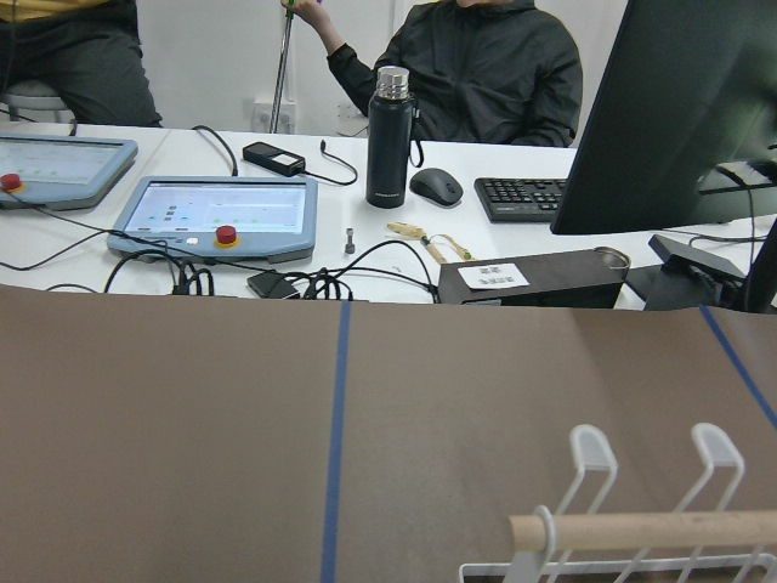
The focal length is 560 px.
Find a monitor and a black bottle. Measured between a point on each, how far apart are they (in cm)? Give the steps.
Monitor: at (681, 132), depth ≈ 62.0 cm
Black bottle: at (392, 103), depth ≈ 87.4 cm
Offset in the image plane ≈ 33.9 cm
Depth offset = 87.4 - 62.0 = 25.4 cm
Total distance = sqrt(offset in the image plane^2 + depth offset^2) = sqrt(33.9^2 + 25.4^2) = 42.4 cm
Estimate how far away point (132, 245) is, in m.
0.791
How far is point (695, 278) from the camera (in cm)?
78.6
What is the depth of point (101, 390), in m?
0.488
